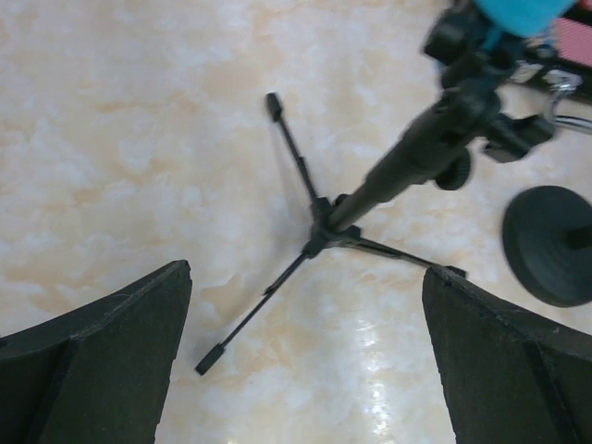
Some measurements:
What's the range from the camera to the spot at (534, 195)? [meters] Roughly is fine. 0.35 m.
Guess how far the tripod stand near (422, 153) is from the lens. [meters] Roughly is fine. 0.15 m.
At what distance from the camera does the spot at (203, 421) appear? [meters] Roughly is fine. 0.26 m.
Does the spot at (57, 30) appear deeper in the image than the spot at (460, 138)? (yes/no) Yes.
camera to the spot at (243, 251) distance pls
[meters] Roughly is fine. 0.29 m.
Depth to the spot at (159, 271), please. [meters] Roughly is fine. 0.13 m.
